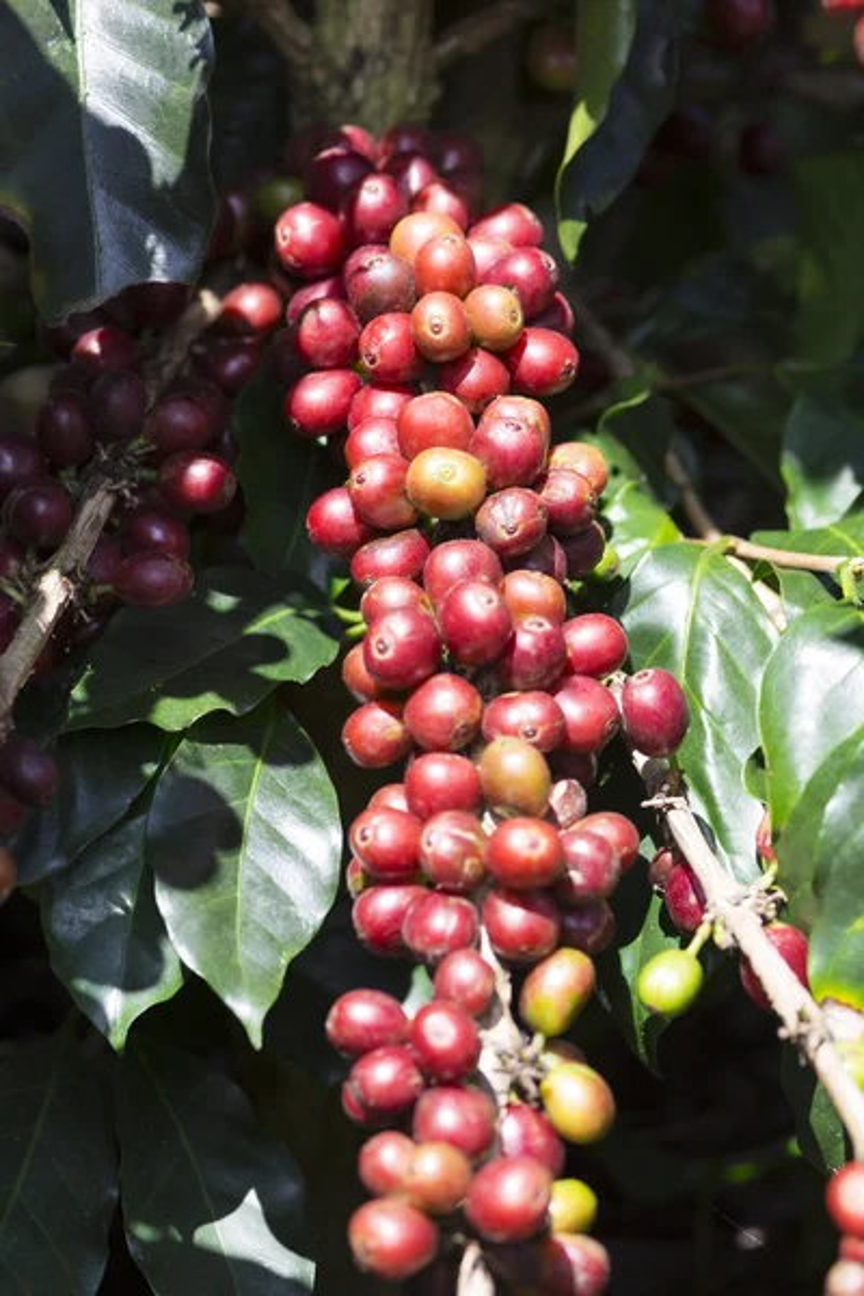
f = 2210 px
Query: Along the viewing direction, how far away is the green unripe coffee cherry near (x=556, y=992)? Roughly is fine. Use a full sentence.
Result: Relative to the camera, the green unripe coffee cherry near (x=556, y=992) sits at a depth of 0.35 m.
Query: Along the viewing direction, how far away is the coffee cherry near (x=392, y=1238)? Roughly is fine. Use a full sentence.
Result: Relative to the camera, the coffee cherry near (x=392, y=1238) sits at a depth of 0.32 m.
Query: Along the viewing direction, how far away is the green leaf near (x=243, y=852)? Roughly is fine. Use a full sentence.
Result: Relative to the camera, the green leaf near (x=243, y=852) sits at a depth of 0.40 m.
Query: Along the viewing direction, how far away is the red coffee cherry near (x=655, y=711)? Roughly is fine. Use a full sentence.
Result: Relative to the camera, the red coffee cherry near (x=655, y=711) sits at a depth of 0.38 m.
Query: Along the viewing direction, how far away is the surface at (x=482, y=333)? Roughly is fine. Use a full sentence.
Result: Relative to the camera, the surface at (x=482, y=333) sits at a depth of 0.41 m.
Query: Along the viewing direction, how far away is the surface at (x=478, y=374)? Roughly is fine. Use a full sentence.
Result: Relative to the camera, the surface at (x=478, y=374) sits at a depth of 0.41 m.
